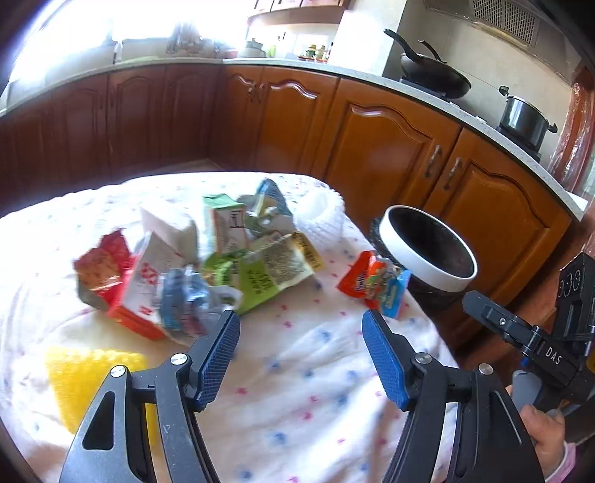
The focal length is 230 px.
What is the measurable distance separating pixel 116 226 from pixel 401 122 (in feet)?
2.418

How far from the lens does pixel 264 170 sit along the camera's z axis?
1089mm

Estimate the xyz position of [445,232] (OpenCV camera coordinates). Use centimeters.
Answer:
(28.8, -4.7, 38.6)

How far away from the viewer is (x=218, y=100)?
1.158 meters

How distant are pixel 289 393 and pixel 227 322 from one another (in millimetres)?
103

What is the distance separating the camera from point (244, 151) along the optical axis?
115.4cm

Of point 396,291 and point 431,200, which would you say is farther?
point 431,200

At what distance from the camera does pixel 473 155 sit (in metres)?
0.452

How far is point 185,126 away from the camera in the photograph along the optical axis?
116.0cm

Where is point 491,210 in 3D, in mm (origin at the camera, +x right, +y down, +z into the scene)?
(534, -126, 468)

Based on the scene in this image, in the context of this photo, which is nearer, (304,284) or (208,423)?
(208,423)

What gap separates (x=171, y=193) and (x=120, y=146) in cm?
114.3

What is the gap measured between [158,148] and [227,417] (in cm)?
148.1

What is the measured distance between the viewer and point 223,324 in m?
0.104

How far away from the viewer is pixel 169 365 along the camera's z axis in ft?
0.246

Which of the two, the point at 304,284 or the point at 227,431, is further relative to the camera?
the point at 304,284

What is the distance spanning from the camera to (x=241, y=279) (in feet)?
0.674

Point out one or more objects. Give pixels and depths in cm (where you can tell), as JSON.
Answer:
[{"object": "pot", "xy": [524, 118]}, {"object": "wok", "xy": [435, 74]}, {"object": "dotted white cloth", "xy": [305, 390], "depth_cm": 16.9}]
